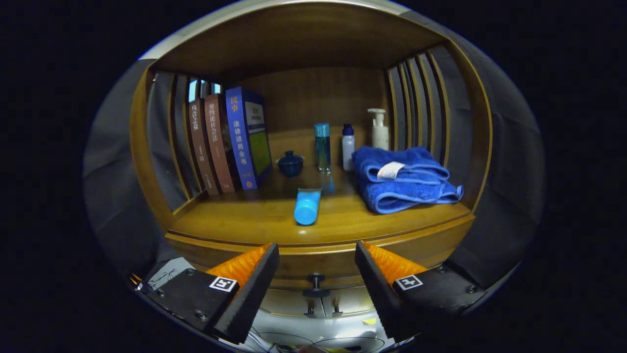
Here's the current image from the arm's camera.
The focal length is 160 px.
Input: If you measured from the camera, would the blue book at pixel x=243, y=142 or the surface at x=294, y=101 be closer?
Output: The blue book at pixel x=243, y=142 is nearer the lens.
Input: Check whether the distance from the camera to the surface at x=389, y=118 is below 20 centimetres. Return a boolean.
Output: False
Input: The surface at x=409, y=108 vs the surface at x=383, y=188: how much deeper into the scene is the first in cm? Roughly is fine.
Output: Just about 13 centimetres.
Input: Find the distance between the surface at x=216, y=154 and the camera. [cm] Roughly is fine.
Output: It's 30 centimetres away.
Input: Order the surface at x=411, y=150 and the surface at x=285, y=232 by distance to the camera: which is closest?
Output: Should be the surface at x=285, y=232.
